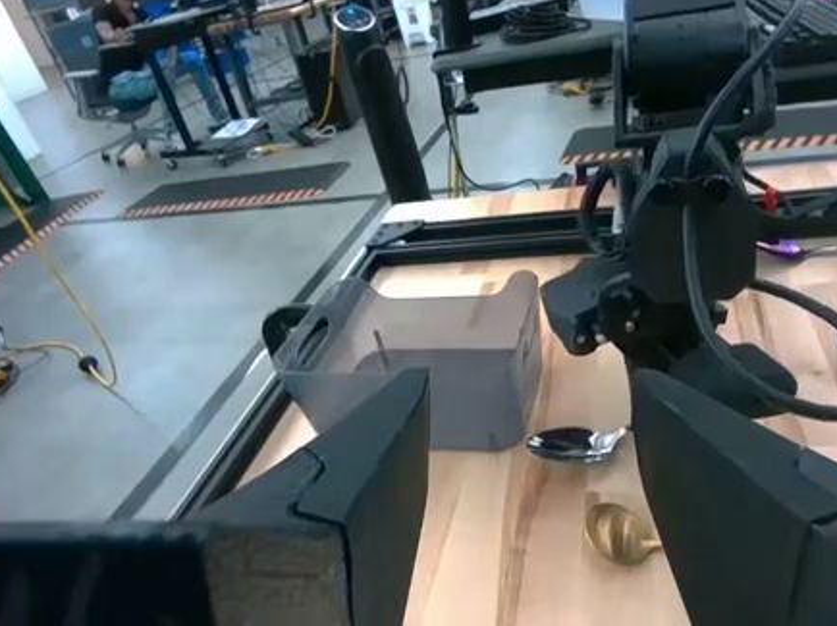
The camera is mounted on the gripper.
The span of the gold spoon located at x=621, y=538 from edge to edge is 0.04 m.
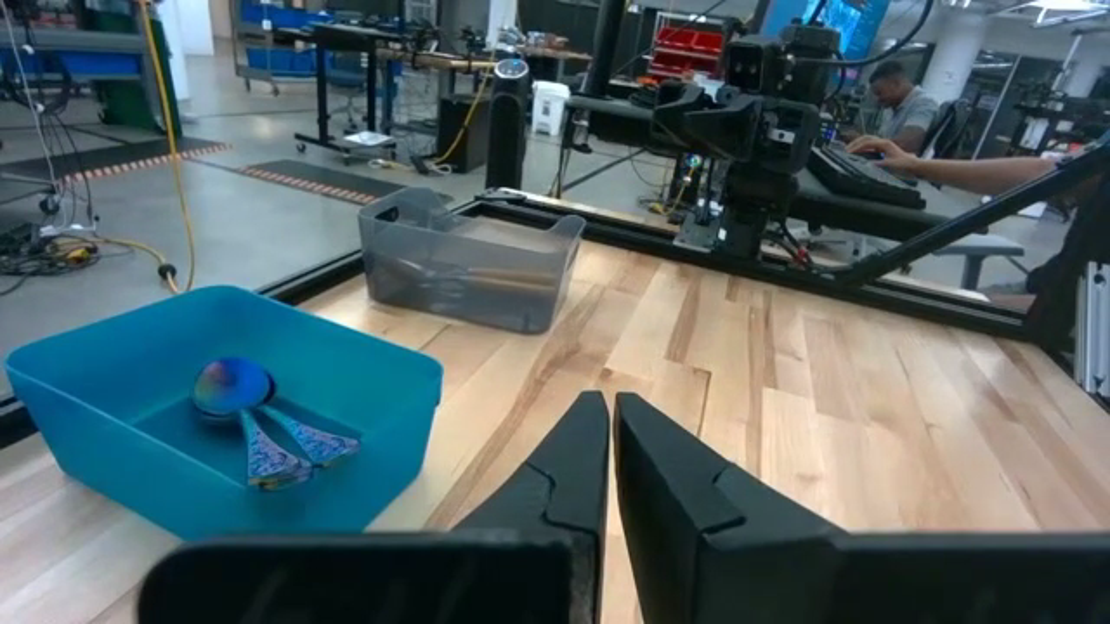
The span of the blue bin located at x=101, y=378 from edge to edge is 0.20 m.
